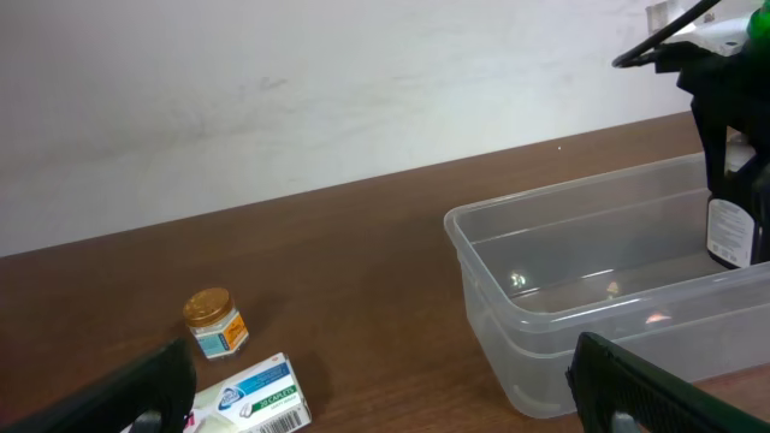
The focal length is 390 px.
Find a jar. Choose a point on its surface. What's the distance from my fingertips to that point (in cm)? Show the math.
Where the fingertips would meet: pixel (382, 355), depth ≈ 9.5 cm
Jar: pixel (209, 312), depth ≈ 31.4 cm
Forward = object depth − fingertip depth = 31.4 − 9.5 = 21.9 cm
Right of the fingertips ≈ -14.2 cm
Down from the fingertips ≈ 4.3 cm
Straight-line distance = √(forward² + right² + down²) = √(21.9² + (-14.2)² + 4.3²) = 26.5 cm
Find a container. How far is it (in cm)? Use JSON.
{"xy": [584, 257], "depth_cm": 34.3}
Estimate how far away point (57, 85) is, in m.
0.488
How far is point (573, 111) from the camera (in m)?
0.643
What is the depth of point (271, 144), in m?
0.573
